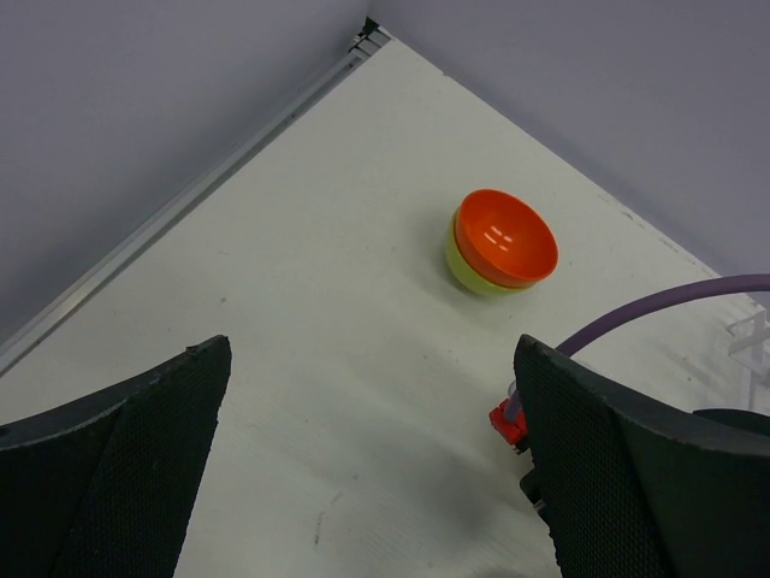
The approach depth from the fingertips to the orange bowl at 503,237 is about 11.7in.
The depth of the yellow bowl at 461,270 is 18.4in.
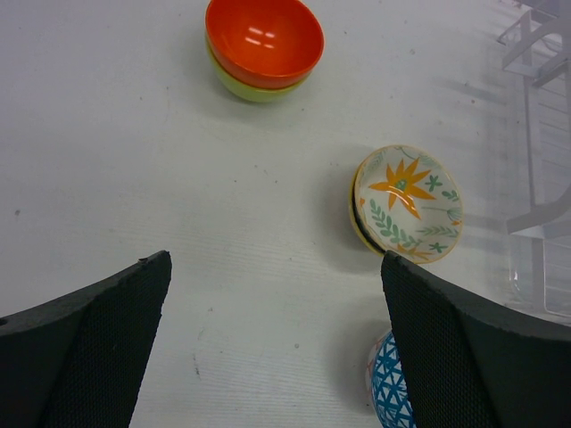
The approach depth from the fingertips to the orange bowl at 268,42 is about 11.6in.
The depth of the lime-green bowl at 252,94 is 13.3in.
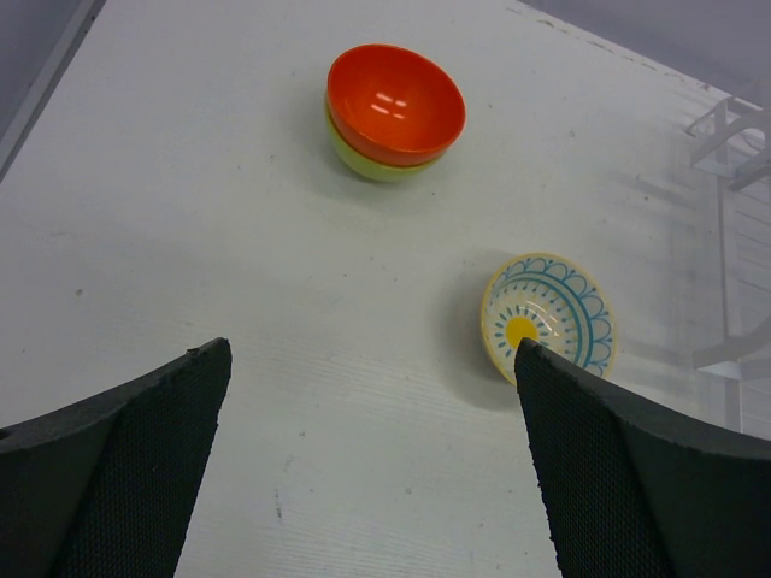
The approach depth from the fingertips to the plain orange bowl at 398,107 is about 12.1in.
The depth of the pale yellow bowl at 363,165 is 14.8in.
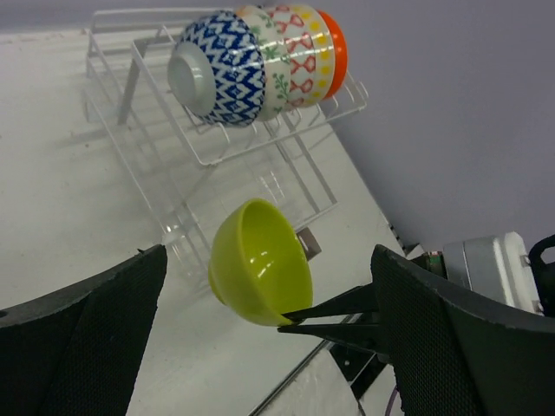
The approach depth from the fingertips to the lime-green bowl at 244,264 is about 2.0in.
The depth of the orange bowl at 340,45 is 15.4in.
